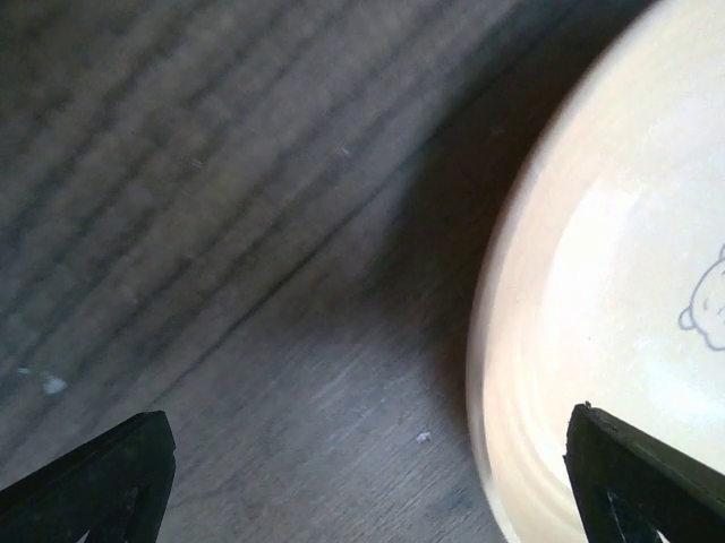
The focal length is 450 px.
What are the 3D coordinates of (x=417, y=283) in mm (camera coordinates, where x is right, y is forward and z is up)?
(14, 123, -2)

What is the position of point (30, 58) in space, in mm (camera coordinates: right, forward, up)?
(-74, 97, 48)

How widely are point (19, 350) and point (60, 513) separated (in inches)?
2.62

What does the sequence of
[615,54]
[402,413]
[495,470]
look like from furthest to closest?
1. [402,413]
2. [495,470]
3. [615,54]

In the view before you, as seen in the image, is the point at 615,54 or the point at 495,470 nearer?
the point at 615,54

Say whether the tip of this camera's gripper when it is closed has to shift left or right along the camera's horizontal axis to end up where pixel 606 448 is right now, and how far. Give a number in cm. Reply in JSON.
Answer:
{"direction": "right", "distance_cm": 4.2}

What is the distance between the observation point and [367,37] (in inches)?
4.20

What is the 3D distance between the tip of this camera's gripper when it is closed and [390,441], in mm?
42

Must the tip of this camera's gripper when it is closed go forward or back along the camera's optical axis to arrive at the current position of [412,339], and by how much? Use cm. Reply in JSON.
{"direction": "forward", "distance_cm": 3.2}

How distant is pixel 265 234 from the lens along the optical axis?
113 mm

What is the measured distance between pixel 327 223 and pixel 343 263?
1.1cm

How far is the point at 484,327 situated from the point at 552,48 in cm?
7.6

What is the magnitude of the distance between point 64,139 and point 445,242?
0.316 feet

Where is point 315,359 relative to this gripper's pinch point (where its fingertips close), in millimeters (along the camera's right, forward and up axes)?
(-15, 28, 11)

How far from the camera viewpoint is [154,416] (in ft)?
0.290

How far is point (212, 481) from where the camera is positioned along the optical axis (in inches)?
4.99

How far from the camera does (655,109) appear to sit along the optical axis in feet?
0.357

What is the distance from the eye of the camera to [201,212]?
0.110 meters

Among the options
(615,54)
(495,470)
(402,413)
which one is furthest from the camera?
(402,413)

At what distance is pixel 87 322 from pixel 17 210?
3.1 centimetres

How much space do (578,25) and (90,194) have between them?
0.425 feet

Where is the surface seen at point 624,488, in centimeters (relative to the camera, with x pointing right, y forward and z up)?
(4.4, 7.4, -3.6)

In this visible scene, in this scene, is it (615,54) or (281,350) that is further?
(281,350)

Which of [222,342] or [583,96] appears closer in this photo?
[583,96]

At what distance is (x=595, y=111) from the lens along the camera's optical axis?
0.095 m

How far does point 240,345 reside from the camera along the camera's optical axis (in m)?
0.119

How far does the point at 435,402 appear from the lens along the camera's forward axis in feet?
0.435
